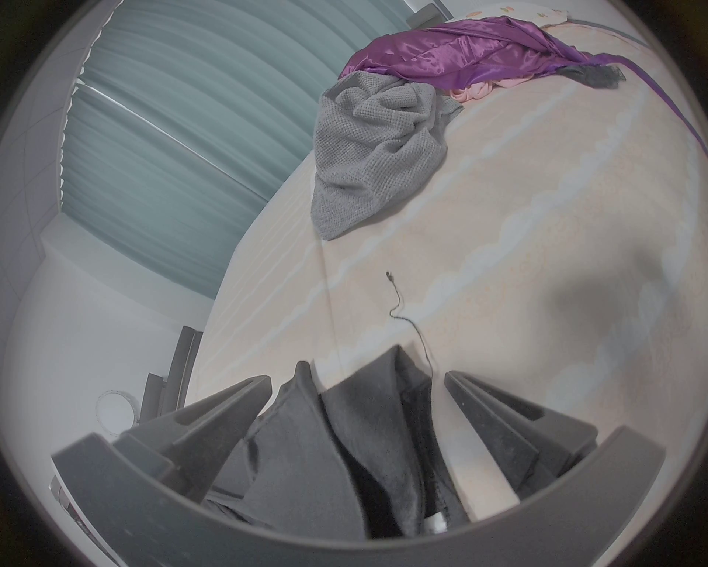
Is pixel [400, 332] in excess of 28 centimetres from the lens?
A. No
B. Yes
A
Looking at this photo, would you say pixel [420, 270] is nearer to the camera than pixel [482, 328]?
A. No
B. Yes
A
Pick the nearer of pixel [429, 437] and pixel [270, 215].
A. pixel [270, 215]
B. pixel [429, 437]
B
